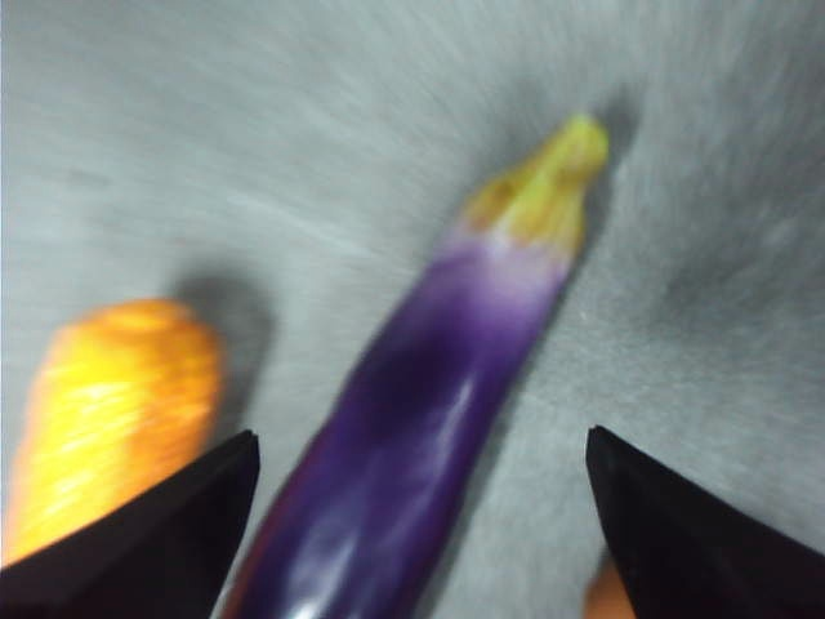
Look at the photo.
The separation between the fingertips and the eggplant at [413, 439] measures 0.009 metres.
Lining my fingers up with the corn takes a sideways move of 0.086 metres to the left.
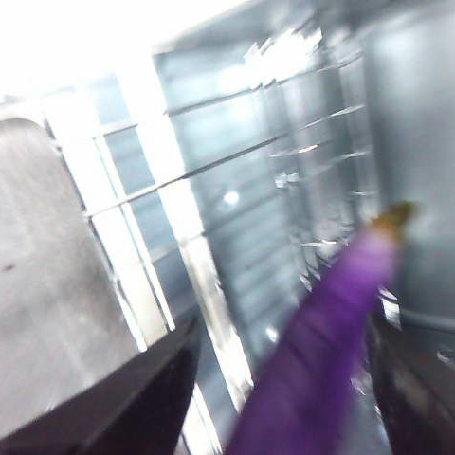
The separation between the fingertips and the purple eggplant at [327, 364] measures 0.065 metres.
